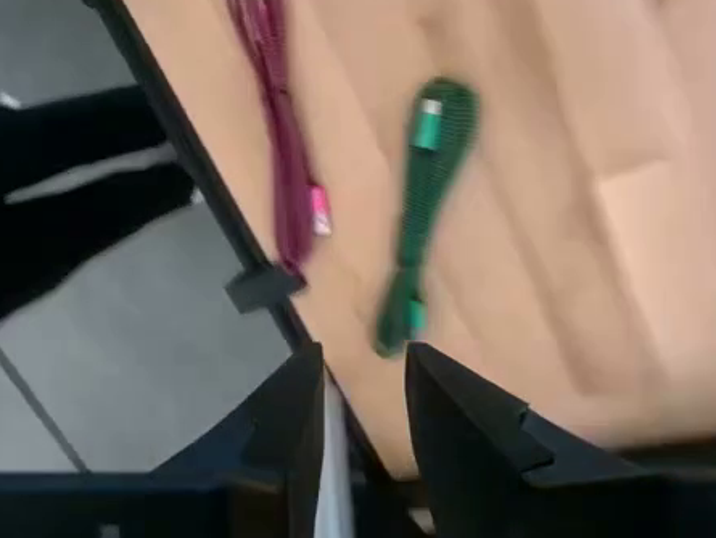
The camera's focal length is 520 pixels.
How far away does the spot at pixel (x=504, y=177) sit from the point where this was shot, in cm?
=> about 29.8 cm
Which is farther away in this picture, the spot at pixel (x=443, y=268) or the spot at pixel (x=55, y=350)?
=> the spot at pixel (x=55, y=350)
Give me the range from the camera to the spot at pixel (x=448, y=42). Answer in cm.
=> about 27.5 cm
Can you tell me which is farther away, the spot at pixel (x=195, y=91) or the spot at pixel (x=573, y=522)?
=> the spot at pixel (x=195, y=91)
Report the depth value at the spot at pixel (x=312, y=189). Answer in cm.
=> about 32.7 cm
